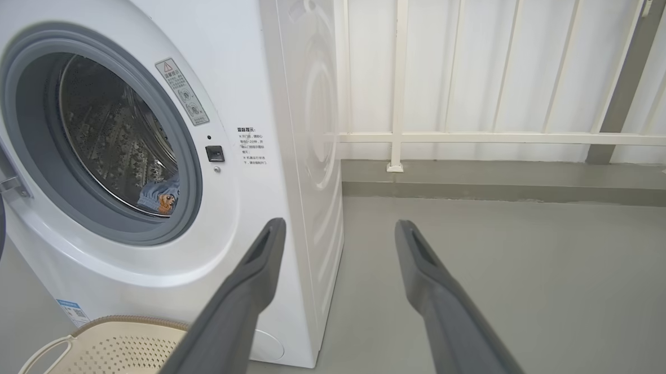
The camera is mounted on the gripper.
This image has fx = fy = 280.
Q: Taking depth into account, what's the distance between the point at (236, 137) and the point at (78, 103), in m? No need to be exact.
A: My estimate is 0.39 m.
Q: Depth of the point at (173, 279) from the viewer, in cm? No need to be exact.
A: Roughly 47 cm from the viewpoint.
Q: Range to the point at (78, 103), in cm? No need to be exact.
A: Somewhere near 48 cm.
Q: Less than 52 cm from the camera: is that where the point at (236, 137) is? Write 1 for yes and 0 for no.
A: 1
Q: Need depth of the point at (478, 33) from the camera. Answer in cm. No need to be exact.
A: The depth is 97 cm.
